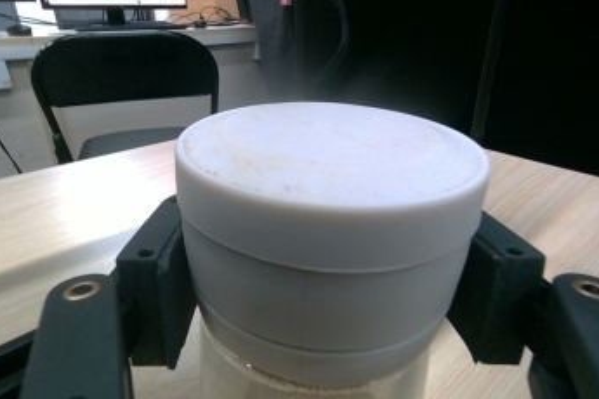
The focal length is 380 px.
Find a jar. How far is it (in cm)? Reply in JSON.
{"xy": [332, 243], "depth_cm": 5.6}
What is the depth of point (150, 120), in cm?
147.1
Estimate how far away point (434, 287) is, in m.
0.07
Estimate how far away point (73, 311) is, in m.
0.06
